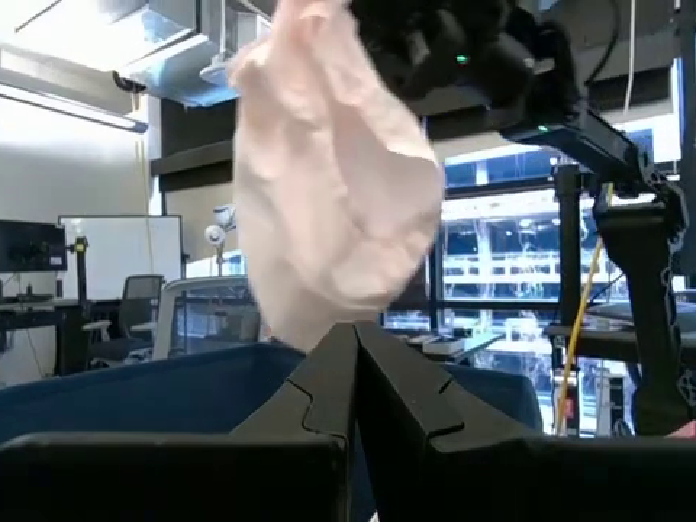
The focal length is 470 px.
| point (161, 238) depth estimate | 2.65 metres |
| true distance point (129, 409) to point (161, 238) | 2.56 metres |
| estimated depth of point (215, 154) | 2.67 metres |
